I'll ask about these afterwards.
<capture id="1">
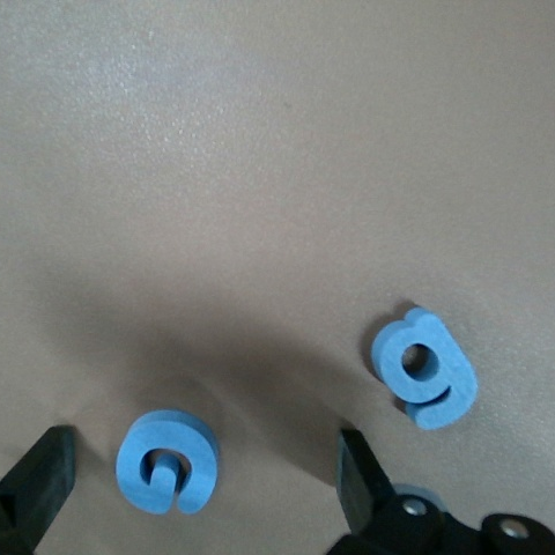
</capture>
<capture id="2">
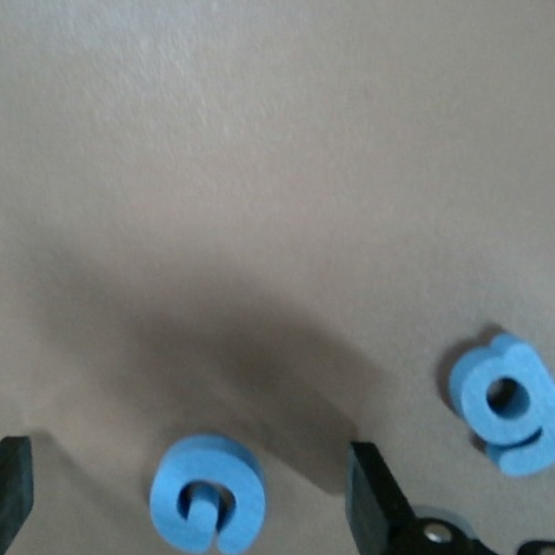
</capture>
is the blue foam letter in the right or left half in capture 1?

left

